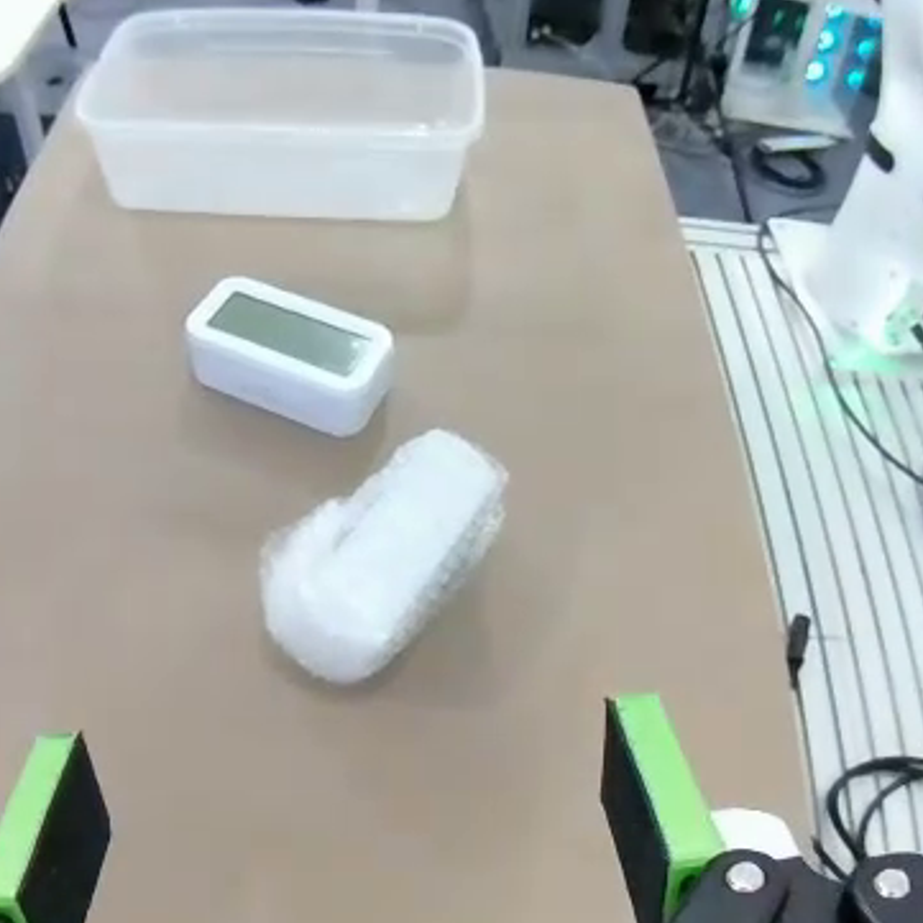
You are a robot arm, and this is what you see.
Can u tell how long the bubble-wrapped clock @ (x=384, y=553) is
Use inches. Number only. -> 6.3
Could you tell me the width of the bubble-wrapped clock @ (x=384, y=553) (inches)? Number only. -> 3.2
Of the bubble-wrapped clock @ (x=384, y=553) and the bare white clock @ (x=290, y=351), which one is farther from the camera? -> bare white clock
